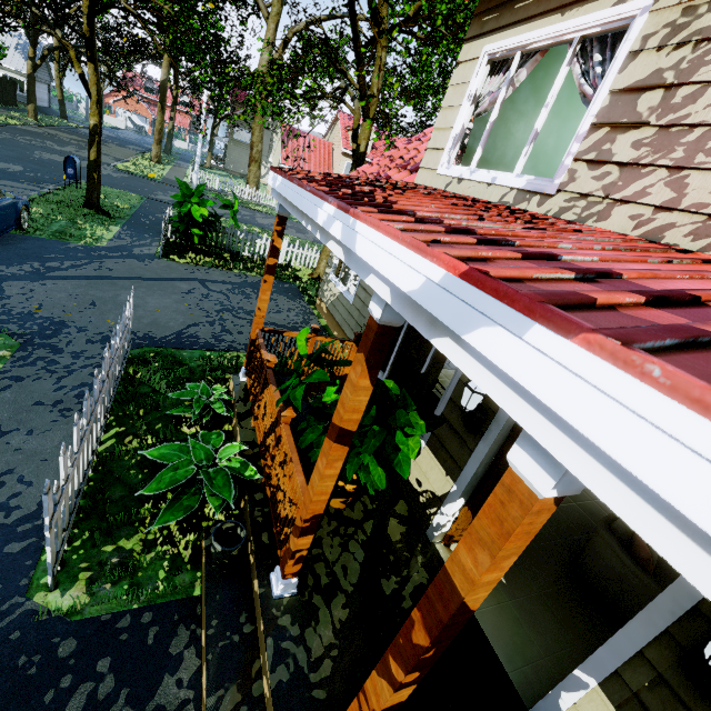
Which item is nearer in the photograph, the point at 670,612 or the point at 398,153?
the point at 670,612

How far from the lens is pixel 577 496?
581 cm

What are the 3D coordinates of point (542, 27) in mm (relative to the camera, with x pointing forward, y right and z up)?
(3467, 1825, 3201)

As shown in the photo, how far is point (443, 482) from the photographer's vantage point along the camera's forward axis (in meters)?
4.00

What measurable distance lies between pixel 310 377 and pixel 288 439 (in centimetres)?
64

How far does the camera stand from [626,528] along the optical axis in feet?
13.2

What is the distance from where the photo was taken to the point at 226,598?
3086 millimetres

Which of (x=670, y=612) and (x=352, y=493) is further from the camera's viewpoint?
(x=352, y=493)

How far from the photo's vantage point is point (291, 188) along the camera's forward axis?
11.0 ft

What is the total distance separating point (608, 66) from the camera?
3.00 metres

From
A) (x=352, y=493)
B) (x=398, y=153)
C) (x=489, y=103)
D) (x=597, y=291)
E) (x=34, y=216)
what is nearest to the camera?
(x=597, y=291)

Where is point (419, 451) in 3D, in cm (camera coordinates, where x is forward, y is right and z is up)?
(304, 55, -82)

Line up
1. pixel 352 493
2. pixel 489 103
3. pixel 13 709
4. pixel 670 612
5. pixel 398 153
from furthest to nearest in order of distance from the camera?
pixel 398 153 → pixel 489 103 → pixel 352 493 → pixel 13 709 → pixel 670 612

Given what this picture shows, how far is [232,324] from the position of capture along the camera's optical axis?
26.8 feet

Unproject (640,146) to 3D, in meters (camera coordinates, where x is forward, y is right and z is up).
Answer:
(2.58, 2.07, 1.52)

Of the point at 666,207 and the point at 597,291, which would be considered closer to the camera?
the point at 597,291

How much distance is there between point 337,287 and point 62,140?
30.5m

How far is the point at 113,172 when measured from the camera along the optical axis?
21.5 meters

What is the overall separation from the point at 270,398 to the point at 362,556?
6.44 feet

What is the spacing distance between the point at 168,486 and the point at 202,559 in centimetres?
78

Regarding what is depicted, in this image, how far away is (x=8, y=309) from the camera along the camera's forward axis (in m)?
6.20

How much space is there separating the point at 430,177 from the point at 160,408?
16.6 feet

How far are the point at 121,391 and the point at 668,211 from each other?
6470 millimetres
